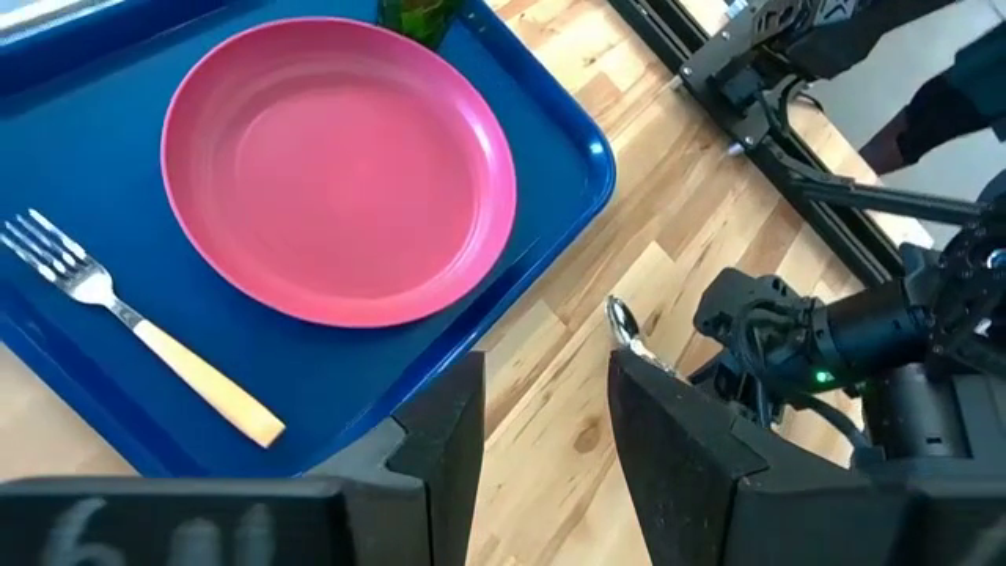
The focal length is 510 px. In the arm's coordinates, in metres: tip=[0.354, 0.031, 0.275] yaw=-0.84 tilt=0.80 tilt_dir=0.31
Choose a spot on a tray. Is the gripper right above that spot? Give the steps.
Tray: pixel (549, 187)
Spot straight below the gripper: (367, 451)
Error right in the picture: about 0.146 m
Error up in the picture: about 0.242 m
Picture right, in the arm's axes = (cos(yaw), sin(yaw)) = (cos(-0.84), sin(-0.84)) = (0.667, -0.745)
Picture up, in the arm's axes = (-sin(yaw), cos(yaw)) = (0.745, 0.667)
Move = error right * picture right + error up * picture up = 0.146 * (0.667, -0.745) + 0.242 * (0.745, 0.667) = (0.278, 0.053) m
Goal = tip + move = (0.354, 0.031) + (0.278, 0.053) = (0.632, 0.084) m
Length of the move = sqrt(0.278^2 + 0.053^2) = 0.283 m
Lined up (within 0.02 m)? 0.283 >= 0.02, so no
